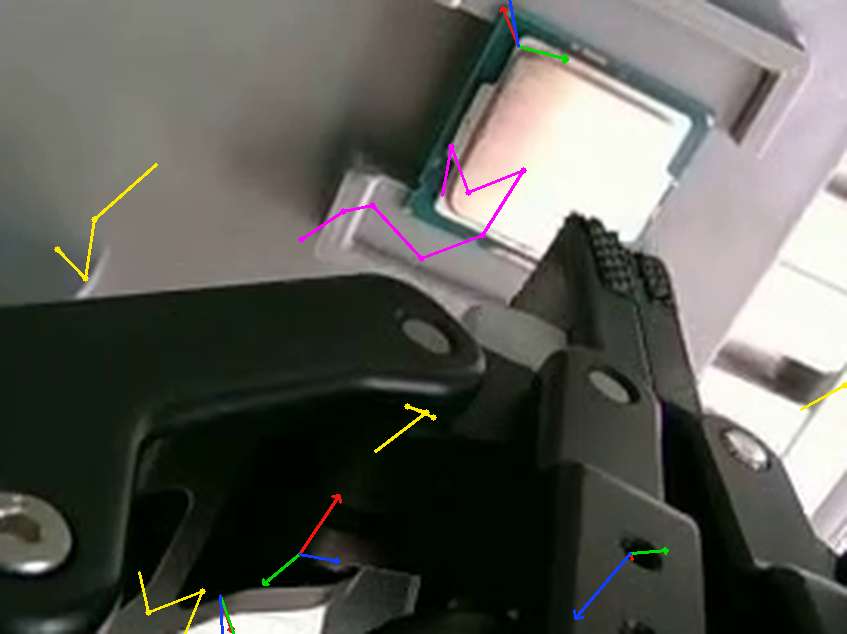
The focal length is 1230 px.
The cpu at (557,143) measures 4 centimeters across.
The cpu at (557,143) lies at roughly 19 centimeters from the camera.
